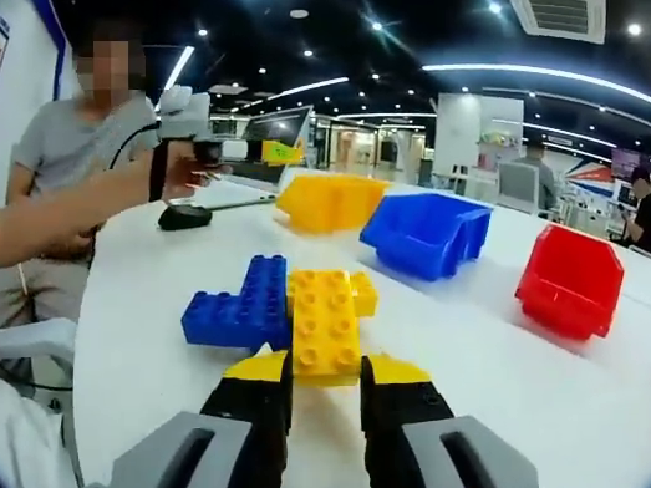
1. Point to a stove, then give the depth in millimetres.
Not in frame
2. Locate a black mouse and estimate the distance from the camera (millimetres).
(184, 217), 396 millimeters
3. Could a parallel gripper set to 71 millimeters close around the yellow studded brick @ (324, 323)?
Yep
